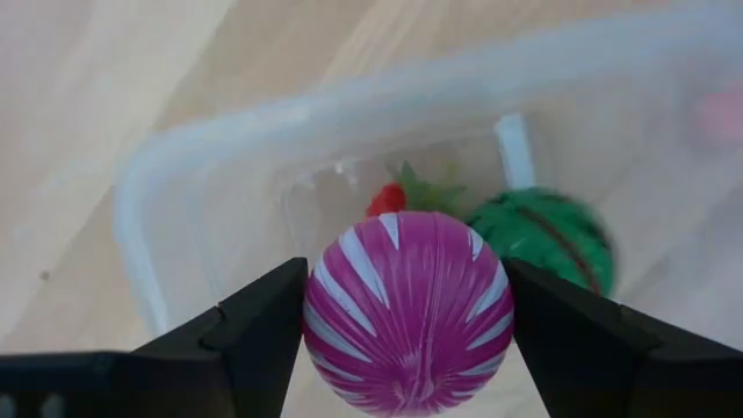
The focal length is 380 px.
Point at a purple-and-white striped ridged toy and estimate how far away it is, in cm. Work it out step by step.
Position in the image: (409, 301)
Opposite edges: (304, 314), (512, 314)
Size in pixels = 512 - 304 = 208 px
Actual size: about 4.9 cm
Distance = focal length * actual size / size in pixels = 380 * 4.9 / 208 = 9.0 cm
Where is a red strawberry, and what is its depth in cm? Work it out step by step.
Position in the image: (390, 201)
Opposite edges: (372, 201), (404, 195)
Size in pixels = sqrt((404 - 372)^2 + (201 - 195)^2) = 33 px
Actual size: about 1.5 cm
Distance = focal length * actual size / size in pixels = 380 * 1.5 / 33 = 17.3 cm
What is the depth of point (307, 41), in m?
0.169
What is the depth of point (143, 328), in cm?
19.7
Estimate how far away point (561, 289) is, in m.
0.082
